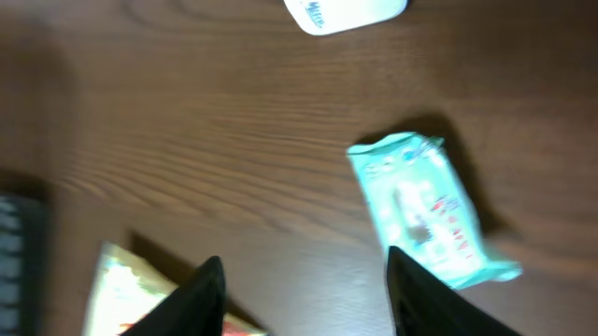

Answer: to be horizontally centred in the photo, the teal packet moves left.
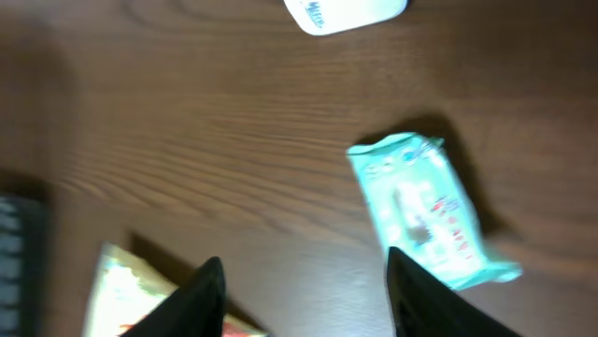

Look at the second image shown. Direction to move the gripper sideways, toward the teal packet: right.
